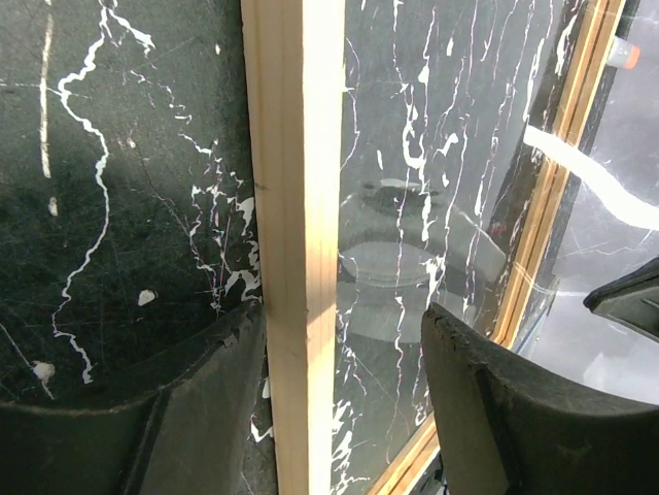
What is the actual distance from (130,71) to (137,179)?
0.91 inches

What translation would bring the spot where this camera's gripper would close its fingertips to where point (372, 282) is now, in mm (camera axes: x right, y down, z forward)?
(17, -3, 61)

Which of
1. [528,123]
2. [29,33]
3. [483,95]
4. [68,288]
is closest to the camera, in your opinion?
[29,33]

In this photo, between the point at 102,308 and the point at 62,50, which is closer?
the point at 62,50

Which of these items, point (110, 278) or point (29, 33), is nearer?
point (29, 33)

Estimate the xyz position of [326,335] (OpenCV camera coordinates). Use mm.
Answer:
(-1, 31, 155)

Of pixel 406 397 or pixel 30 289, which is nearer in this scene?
pixel 30 289

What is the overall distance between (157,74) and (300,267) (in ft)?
0.204

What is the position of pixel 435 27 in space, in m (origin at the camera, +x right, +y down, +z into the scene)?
(0.041, -0.086, 0.172)

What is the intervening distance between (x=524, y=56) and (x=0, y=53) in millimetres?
259

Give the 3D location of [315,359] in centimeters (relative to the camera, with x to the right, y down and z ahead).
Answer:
(-0.5, 3.9, 15.4)

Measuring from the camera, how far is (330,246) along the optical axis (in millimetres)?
134

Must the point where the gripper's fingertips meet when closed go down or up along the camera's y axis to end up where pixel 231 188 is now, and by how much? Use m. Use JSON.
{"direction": "up", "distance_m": 0.035}

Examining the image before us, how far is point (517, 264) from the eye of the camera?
43.7 centimetres

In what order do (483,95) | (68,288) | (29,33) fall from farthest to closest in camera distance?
(483,95)
(68,288)
(29,33)

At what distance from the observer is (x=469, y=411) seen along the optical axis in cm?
8.8

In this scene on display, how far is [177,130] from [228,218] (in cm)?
3.0

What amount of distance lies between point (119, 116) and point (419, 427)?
1.188ft

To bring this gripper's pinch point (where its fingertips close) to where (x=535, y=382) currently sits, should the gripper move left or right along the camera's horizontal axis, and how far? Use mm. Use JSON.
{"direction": "right", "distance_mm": 33}

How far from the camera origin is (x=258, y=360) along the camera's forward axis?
5.73 inches

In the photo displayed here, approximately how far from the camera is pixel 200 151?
0.367 feet

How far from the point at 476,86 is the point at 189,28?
0.163 metres

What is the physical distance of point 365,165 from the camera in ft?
0.558

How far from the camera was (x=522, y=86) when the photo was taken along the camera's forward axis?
0.270 metres

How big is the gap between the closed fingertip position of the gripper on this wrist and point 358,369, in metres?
0.099

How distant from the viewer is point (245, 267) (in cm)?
14.0

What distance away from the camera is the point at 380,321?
0.233 metres
